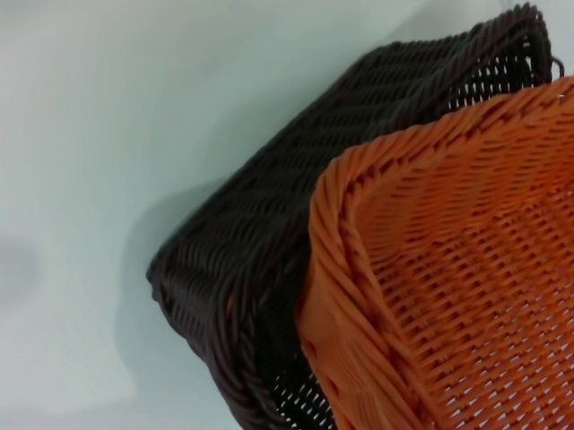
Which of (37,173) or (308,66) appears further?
(308,66)

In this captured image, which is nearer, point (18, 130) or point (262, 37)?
point (18, 130)

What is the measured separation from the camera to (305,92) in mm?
337

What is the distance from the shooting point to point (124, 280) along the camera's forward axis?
0.912 ft

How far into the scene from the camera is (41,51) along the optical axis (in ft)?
0.741

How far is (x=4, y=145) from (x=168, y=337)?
136 millimetres

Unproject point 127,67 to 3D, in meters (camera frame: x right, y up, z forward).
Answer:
(-0.077, 0.069, 0.254)

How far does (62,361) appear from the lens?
0.264 meters

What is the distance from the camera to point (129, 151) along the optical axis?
0.865 feet

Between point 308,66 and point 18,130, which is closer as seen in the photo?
point 18,130

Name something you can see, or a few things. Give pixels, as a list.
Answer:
- brown basket (261, 270)

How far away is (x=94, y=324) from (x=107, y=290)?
0.058ft

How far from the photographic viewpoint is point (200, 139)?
0.954ft

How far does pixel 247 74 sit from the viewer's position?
303mm

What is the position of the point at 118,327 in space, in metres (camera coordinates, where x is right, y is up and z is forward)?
(-0.090, -0.057, 0.282)

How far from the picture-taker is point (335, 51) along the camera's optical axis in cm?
34.8

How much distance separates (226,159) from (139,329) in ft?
0.341
